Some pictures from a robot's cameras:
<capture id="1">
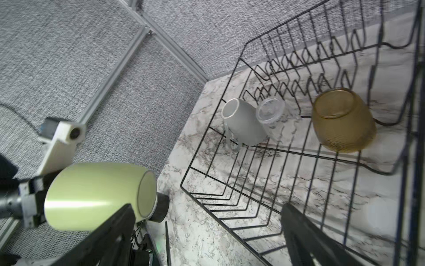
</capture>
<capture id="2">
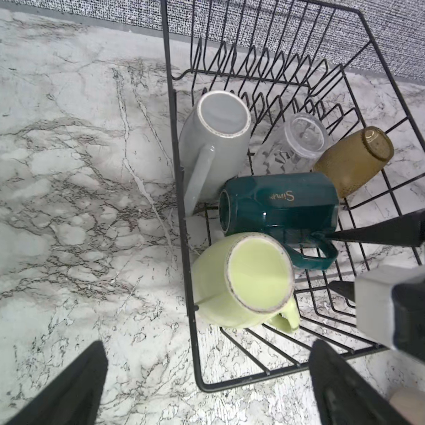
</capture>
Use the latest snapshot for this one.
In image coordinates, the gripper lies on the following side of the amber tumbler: left.
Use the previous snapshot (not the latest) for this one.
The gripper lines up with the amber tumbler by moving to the right.
